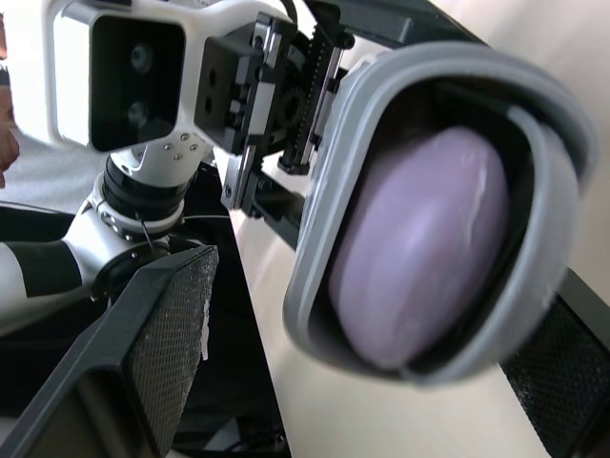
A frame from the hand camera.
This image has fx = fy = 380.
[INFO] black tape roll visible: False.
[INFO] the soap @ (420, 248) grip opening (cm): 2.2
